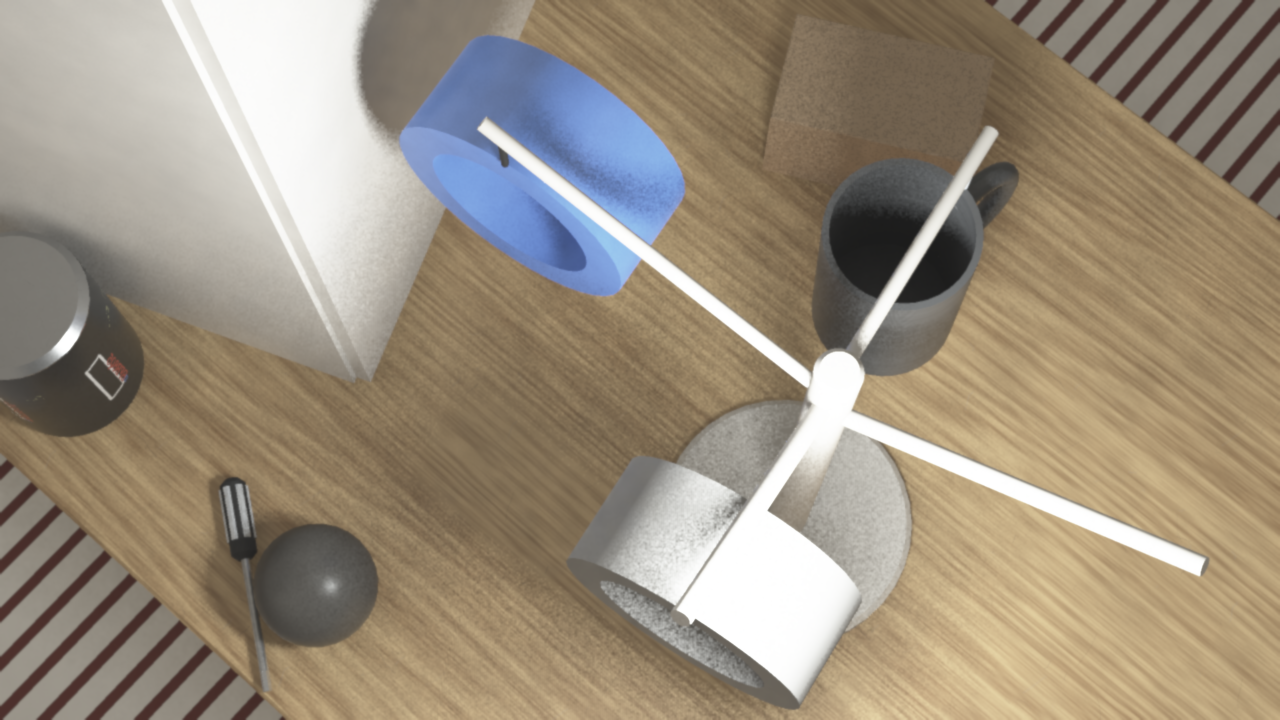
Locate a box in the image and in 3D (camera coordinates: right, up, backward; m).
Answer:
(871, 102), at (0.118, 0.132, -0.940)

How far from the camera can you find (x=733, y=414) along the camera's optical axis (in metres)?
0.945

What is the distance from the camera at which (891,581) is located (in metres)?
0.918

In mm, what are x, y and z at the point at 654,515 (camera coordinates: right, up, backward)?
(5, -59, -693)

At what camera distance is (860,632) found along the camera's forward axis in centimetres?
92.4

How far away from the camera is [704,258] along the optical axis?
0.985 metres

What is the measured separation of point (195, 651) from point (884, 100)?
0.893 metres

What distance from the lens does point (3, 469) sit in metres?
1.619

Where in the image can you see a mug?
(878, 244)

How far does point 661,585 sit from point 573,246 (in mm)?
173

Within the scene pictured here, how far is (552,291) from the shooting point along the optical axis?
0.979m

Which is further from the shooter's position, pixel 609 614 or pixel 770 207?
pixel 770 207

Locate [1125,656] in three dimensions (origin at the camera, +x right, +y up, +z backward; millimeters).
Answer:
(243, -148, -921)

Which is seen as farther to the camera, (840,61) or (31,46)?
(840,61)

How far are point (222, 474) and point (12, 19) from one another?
358 mm

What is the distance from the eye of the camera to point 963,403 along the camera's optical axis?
0.961 metres

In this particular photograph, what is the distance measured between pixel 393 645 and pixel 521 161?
1.094ft

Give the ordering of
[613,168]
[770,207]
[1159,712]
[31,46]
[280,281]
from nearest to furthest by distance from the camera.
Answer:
[31,46] → [613,168] → [280,281] → [1159,712] → [770,207]

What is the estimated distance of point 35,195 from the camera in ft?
2.767
